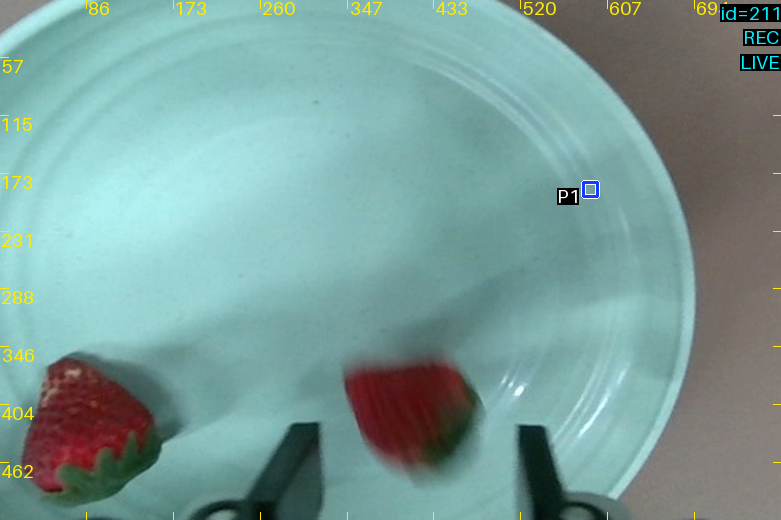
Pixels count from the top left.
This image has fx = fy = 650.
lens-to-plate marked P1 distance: 17.0 centimeters
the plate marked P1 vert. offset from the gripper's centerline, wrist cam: up: 6.8 centimeters
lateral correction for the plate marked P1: right
